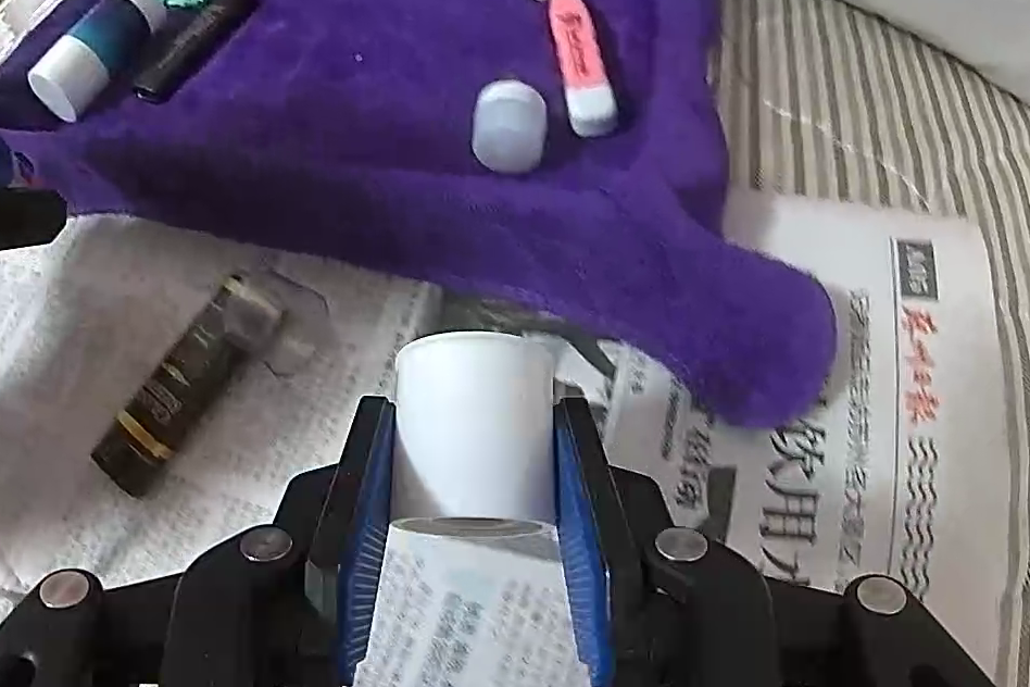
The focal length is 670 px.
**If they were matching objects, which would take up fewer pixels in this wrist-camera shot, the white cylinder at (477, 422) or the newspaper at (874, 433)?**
the newspaper

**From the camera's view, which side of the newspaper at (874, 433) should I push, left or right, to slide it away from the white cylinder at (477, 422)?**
left

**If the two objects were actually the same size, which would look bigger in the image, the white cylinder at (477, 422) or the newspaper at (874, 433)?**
the white cylinder

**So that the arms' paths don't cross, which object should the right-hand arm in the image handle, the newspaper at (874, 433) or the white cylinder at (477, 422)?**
the newspaper

